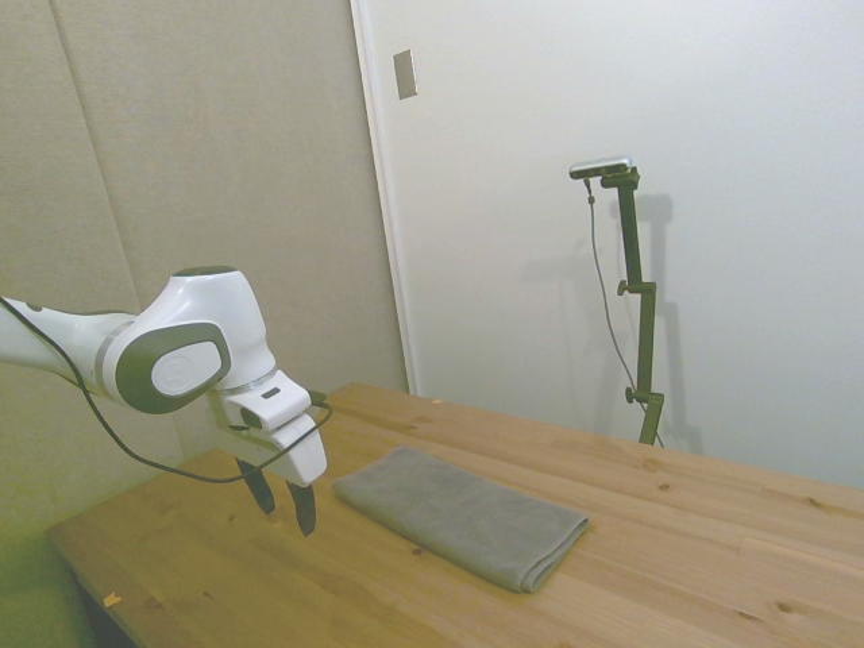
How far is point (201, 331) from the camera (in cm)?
54.1
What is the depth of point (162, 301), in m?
0.551
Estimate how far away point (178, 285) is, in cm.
56.0
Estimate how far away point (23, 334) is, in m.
0.519
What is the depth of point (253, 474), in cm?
70.7
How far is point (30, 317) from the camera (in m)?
0.524
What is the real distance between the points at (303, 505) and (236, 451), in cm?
11.5
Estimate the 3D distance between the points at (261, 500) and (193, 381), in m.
0.260
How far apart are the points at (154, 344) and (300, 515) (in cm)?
28.1
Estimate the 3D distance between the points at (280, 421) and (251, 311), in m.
0.128
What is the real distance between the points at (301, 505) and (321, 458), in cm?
8.4
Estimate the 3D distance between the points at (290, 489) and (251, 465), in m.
0.090
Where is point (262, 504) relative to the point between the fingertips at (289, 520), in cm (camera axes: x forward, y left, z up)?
1.3, 4.0, 1.7
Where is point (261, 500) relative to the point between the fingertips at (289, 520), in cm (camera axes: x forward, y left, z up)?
1.0, 4.1, 2.4
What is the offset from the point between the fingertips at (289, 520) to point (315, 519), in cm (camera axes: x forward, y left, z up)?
-3.0, -4.1, 1.3
